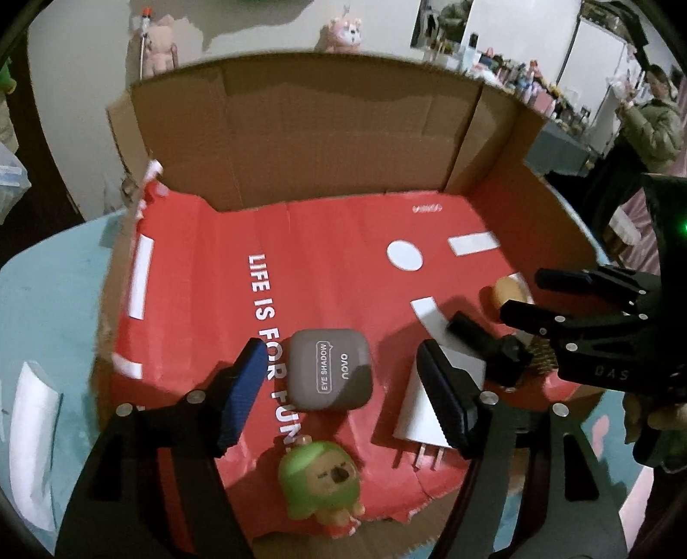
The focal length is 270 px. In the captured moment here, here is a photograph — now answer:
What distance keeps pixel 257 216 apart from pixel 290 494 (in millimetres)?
207

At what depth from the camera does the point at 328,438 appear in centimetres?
13.5

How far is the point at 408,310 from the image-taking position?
7.44 inches

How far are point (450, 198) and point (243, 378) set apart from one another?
0.896 ft

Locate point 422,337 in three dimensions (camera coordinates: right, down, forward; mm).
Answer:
(55, 40, 178)

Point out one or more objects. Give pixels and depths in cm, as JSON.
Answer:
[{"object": "red sheet", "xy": [343, 240], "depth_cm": 21.8}, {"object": "white plug charger", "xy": [418, 416], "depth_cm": 12.4}, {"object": "grey eye-shadow case", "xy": [327, 369], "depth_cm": 14.0}]

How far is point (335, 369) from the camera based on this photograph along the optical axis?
141 mm

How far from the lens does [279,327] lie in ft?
0.56

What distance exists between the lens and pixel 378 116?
184 mm

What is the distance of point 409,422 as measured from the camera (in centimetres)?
12.4

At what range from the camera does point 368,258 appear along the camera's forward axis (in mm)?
211

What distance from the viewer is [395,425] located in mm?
143

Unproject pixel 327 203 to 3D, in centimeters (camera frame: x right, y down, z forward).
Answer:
(-1.4, -7.0, 23.9)

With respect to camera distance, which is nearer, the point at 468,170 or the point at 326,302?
the point at 326,302

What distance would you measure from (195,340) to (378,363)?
0.381 ft

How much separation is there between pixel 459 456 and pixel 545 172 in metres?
1.17

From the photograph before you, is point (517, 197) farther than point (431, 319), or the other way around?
point (517, 197)

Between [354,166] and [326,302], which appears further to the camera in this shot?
[354,166]
